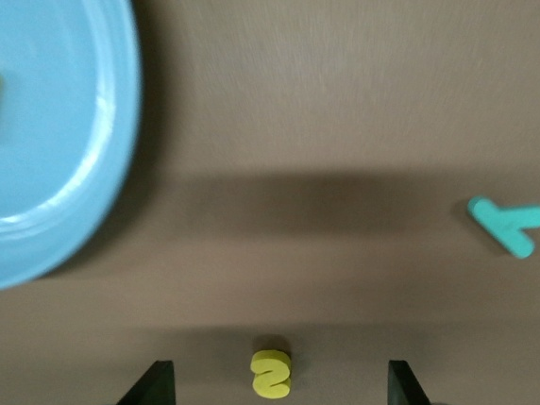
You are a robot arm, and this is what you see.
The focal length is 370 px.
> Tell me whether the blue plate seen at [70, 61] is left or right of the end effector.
left
